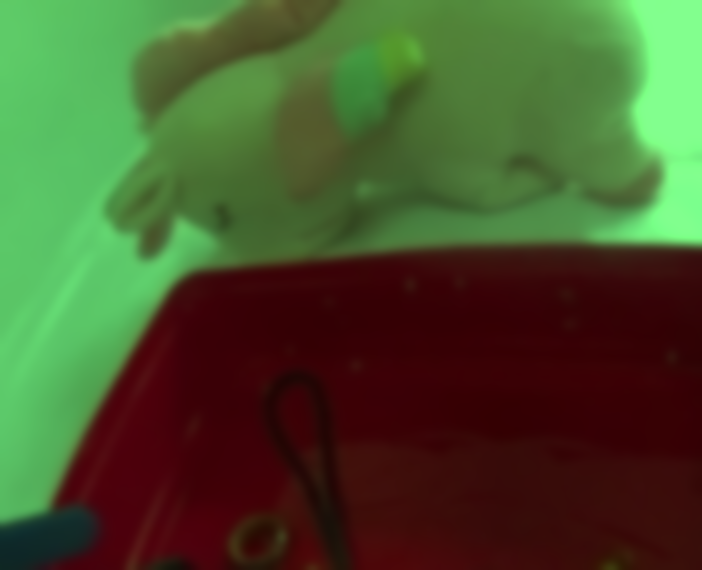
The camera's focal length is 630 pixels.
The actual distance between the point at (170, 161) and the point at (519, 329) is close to 199 millimeters.
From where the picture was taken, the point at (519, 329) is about 244 millimeters away.
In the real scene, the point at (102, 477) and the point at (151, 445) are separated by 32 millimeters, point to point.
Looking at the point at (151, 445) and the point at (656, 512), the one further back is the point at (151, 445).
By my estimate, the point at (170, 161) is 318 millimeters from the camera.
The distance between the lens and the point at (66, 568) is 217 millimeters.
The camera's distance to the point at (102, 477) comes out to 243 millimeters.
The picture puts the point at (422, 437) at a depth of 254 millimeters.
